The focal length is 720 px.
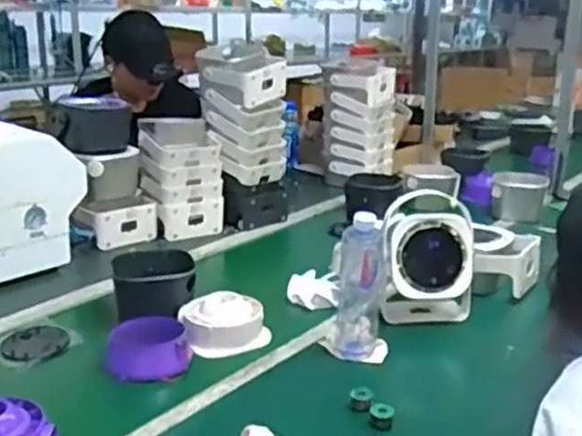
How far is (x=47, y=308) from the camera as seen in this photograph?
138.7 centimetres

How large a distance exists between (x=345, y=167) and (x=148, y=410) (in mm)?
1249

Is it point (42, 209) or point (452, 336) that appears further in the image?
point (42, 209)

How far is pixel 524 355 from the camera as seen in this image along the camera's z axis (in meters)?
1.20

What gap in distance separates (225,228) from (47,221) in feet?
1.52

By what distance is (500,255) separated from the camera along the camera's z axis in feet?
4.49

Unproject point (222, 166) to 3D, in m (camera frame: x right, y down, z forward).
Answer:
(-0.165, -0.123, 1.753)

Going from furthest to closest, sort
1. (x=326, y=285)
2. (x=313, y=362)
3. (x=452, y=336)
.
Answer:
(x=326, y=285)
(x=452, y=336)
(x=313, y=362)

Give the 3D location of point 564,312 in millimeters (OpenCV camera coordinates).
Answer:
(370, 128, 971)

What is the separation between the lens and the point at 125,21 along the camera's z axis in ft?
7.17

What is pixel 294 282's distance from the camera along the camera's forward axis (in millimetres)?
1412

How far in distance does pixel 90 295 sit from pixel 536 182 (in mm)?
1209

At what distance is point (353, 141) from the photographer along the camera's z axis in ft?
7.05

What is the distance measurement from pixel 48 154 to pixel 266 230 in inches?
23.52

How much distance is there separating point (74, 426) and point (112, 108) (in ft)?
2.88

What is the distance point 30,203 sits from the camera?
1.43 meters

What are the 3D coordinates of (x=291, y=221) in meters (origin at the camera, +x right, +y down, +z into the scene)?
(0.003, 0.008, 1.915)

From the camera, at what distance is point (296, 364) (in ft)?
3.74

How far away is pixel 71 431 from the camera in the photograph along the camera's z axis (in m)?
1.01

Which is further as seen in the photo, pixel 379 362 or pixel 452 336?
pixel 452 336

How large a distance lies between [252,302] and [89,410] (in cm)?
32.0

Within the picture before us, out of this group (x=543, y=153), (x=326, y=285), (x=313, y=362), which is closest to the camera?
(x=313, y=362)
